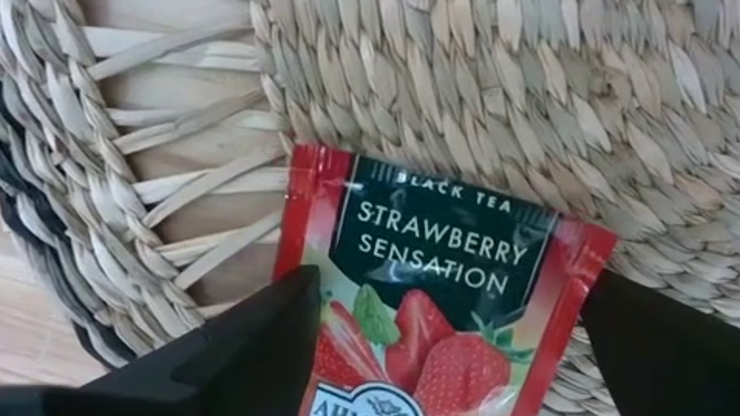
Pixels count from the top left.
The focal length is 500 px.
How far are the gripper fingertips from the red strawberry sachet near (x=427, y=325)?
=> 0.019 m.
